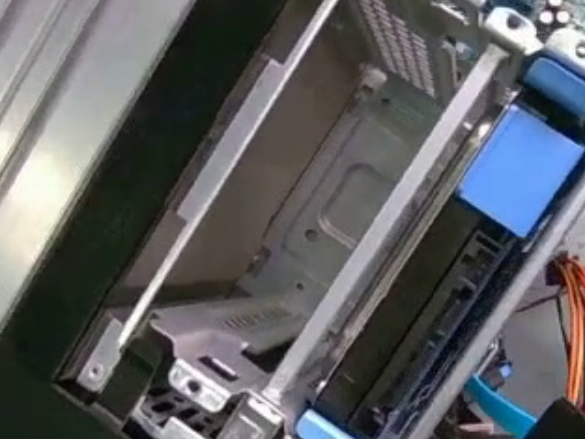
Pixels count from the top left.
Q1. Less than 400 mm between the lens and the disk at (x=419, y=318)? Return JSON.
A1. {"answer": true}

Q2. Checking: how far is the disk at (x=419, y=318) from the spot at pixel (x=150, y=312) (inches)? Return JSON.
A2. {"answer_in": 3.0}

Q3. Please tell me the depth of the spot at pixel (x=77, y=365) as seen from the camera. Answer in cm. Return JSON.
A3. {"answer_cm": 19.4}

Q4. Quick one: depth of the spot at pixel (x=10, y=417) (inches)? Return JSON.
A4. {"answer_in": 7.6}

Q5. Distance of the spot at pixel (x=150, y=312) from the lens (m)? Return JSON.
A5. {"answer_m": 0.211}

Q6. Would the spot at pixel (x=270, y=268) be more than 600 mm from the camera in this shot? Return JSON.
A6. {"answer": false}

